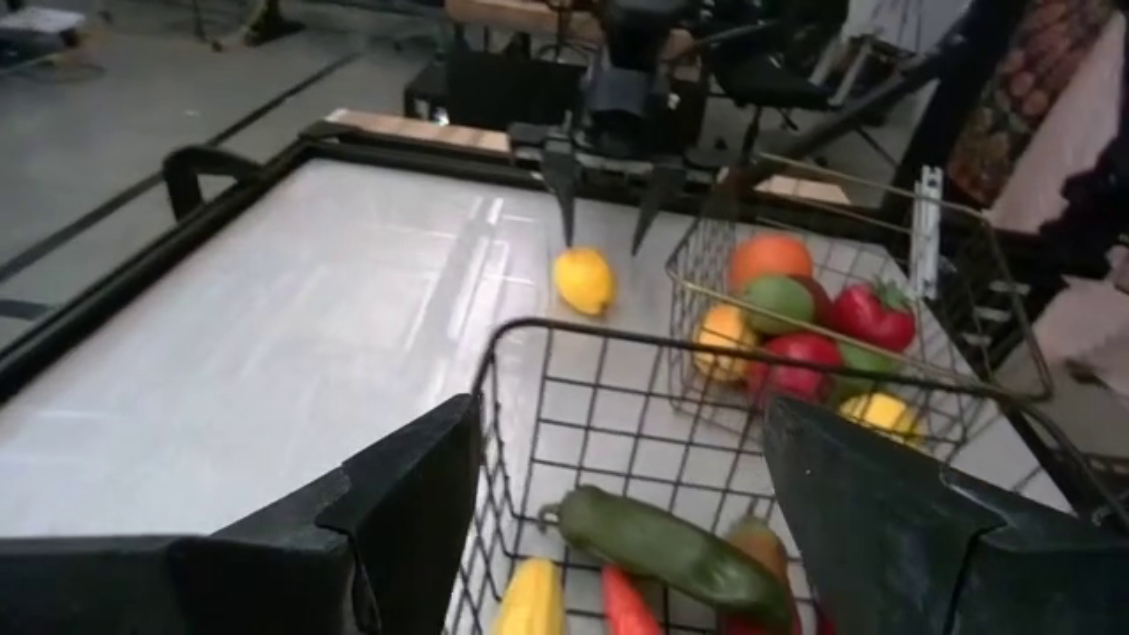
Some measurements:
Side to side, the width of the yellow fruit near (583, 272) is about 0.063 m.
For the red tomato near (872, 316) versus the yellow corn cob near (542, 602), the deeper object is the red tomato.
